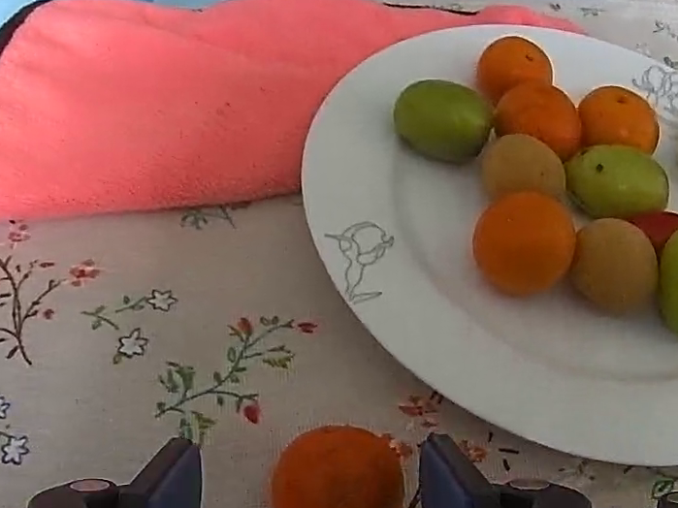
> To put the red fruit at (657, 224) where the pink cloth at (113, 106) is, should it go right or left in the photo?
left
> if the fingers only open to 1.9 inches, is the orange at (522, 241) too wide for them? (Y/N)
N
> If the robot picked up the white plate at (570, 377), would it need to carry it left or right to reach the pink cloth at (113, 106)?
left
